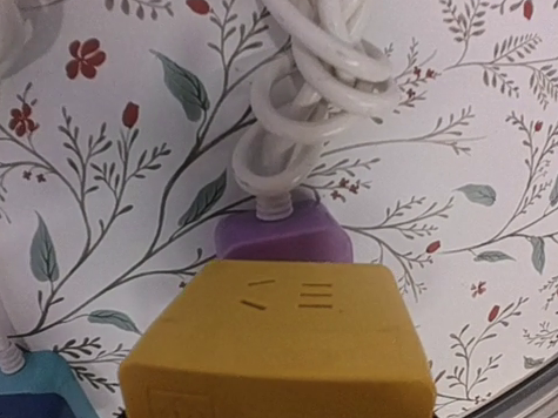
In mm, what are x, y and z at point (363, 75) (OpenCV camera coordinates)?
(26, -41, 116)

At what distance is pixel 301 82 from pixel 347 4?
3.4 centimetres

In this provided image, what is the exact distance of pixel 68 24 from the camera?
0.422ft

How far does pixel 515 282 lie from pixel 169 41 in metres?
0.218

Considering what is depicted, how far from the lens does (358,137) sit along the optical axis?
0.163 meters

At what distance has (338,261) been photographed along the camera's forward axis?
0.143m

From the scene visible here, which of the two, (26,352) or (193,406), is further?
(26,352)

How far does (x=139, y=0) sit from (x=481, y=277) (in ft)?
0.690

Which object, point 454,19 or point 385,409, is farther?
point 454,19

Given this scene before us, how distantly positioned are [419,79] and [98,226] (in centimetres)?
14.9

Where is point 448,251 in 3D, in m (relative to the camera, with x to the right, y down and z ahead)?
(0.085, 0.021, 0.188)

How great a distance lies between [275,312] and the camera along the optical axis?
8.5 centimetres

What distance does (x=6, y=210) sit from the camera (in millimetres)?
145

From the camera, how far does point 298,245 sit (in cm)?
13.9

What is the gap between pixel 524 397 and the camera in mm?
254

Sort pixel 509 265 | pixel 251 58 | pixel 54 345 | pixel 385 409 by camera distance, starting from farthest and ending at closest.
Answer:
pixel 509 265, pixel 54 345, pixel 251 58, pixel 385 409

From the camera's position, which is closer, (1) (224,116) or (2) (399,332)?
(2) (399,332)

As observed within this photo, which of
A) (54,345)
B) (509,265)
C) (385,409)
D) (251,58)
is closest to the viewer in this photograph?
(385,409)

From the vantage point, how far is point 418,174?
172 mm

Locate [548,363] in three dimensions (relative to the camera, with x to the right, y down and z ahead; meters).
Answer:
(0.202, 0.115, 0.239)

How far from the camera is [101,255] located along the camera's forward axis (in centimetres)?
15.8

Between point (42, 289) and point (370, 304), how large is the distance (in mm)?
146

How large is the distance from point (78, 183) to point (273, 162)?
0.079 metres
